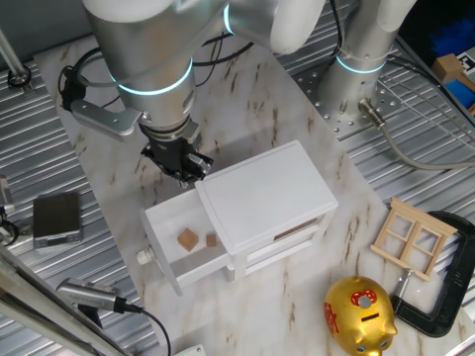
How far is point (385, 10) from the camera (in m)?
0.899
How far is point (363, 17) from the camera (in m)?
0.958
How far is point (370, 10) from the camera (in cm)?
93.0
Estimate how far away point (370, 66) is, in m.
1.064
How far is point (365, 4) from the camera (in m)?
0.929
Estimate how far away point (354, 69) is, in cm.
107.7
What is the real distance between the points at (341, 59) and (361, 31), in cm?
10.7
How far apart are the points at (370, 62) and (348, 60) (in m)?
0.050
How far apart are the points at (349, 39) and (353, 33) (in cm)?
2.0
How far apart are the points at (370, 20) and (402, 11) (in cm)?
6.3
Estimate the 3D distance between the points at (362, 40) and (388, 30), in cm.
5.7
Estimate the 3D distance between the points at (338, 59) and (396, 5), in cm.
22.2
